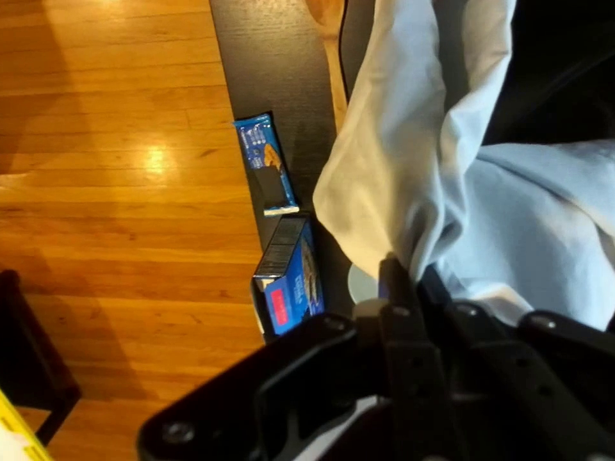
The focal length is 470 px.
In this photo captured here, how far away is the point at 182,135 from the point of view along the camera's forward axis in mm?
1408

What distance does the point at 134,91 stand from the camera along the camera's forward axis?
4.478ft

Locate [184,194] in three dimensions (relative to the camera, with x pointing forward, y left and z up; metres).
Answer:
(1.522, 0.392, 0.114)

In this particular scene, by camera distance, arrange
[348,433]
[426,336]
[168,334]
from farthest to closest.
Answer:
[168,334], [426,336], [348,433]

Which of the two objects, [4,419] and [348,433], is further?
[4,419]

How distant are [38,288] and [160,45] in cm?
119.1

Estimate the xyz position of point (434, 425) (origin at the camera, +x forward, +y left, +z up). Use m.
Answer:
(0.076, -0.021, -0.032)

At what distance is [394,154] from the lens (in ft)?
0.553

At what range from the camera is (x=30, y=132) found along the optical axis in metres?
1.527

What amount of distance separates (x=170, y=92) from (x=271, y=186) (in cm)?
85.2

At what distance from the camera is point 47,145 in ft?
5.044

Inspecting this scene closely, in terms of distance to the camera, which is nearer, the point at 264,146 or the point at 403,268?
the point at 403,268

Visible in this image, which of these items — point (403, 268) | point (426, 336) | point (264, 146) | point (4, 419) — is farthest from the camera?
point (4, 419)

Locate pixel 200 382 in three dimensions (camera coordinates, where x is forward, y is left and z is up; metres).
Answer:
(2.047, 0.460, -0.659)

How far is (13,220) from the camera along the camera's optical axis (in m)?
1.749

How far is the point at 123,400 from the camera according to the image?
7.376ft

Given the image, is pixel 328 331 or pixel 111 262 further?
pixel 111 262

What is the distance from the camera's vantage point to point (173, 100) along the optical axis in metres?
1.352

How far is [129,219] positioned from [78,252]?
29.4cm

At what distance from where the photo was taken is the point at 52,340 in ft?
6.886

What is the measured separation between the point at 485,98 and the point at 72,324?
2169mm

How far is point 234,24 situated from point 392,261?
0.460 metres

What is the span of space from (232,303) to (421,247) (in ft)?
5.377
